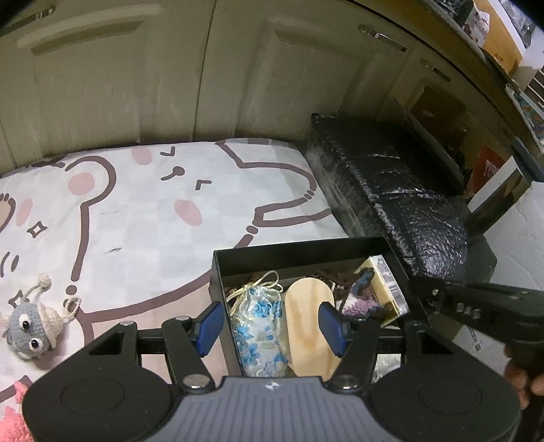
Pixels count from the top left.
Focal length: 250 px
between point 173,67 and point 70,247 which is further from camera
Tell me briefly.
point 173,67

Estimate the distance from the camera to point 328,123. Use m. Tell me briefly.
0.351 m, roughly.

So how far away from us is point 221,96 in this picture? Use m. Answer in a sentence.
I'd say 0.346 m.

How far back from the lens is point 241,193? Use m. Answer in a sentence.
Its depth is about 0.339 m.

Could you check if point 151,168 is closer to the camera than 0.2 m?
Nope

